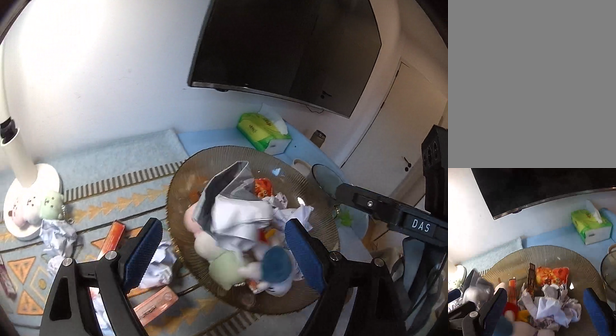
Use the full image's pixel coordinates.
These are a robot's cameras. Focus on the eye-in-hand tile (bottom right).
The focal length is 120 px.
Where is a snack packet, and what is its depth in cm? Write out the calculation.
Location: (552, 275)
Edges: (535, 276), (568, 276)
Apparent size = 568 - 535 = 33 px
Real size ~ 7.8 cm
Depth = focal length * real size / apparent size = 120 * 7.8 / 33 = 28.4 cm
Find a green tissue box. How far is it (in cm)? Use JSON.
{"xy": [591, 226], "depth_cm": 32.7}
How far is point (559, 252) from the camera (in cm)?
28.4
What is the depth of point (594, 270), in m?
0.219
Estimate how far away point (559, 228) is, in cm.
45.2
